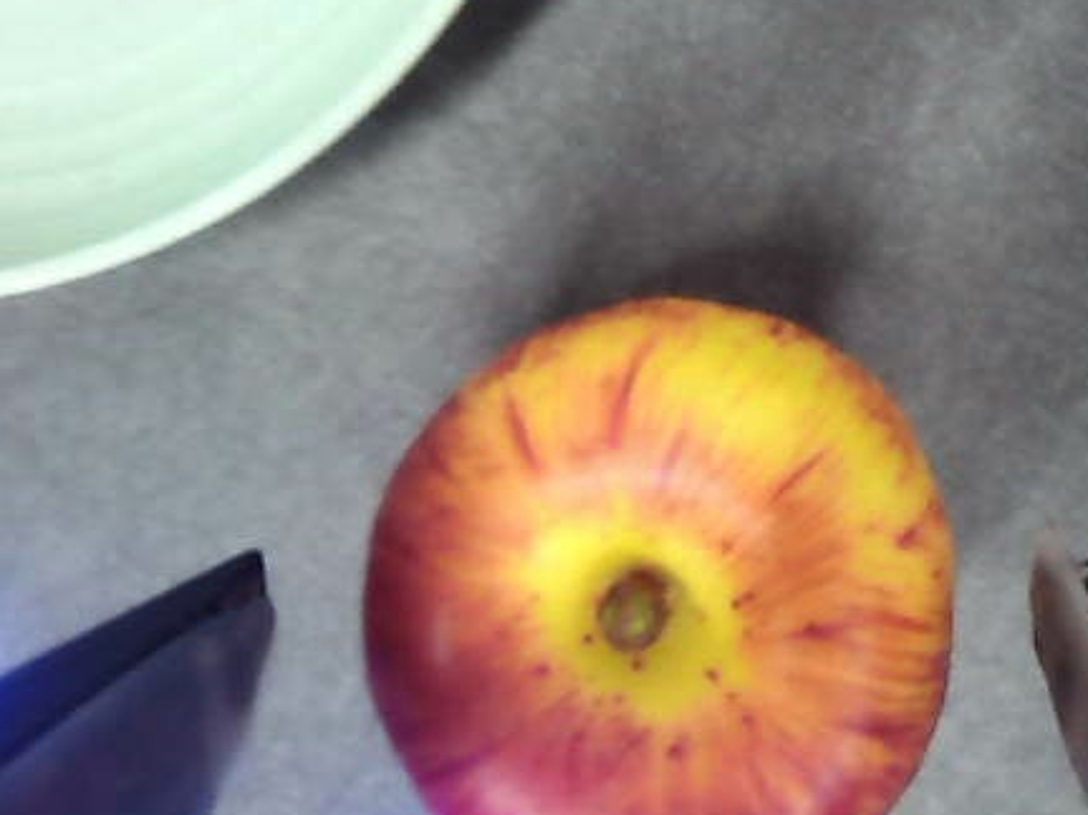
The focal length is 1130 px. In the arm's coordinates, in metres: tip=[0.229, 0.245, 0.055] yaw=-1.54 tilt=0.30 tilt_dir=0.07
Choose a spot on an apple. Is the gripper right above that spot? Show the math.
Apple: pixel (660, 568)
Spot straight below the gripper: (660, 584)
Offset right in the image ≈ -0.001 m
Offset up in the image ≈ 0.006 m
Image right, in the arm's axes = (cos(yaw), sin(yaw)) = (cos(-1.54), sin(-1.54)) = (0.031, -1.000)
Image up, in the arm's axes = (-sin(yaw), cos(yaw)) = (1.000, 0.031)
Move = offset right × image right + offset up × image up = -0.001 × (0.031, -1.000) + 0.006 × (1.000, 0.031) = (0.006, 0.001) m
Target = tip + move = (0.229, 0.245) + (0.006, 0.001) = (0.235, 0.246) m
Length of the move = √(0.006² + 0.001²) = 0.006 m
Lined up (within 0.02 m)? 0.006 < 0.02, so yes
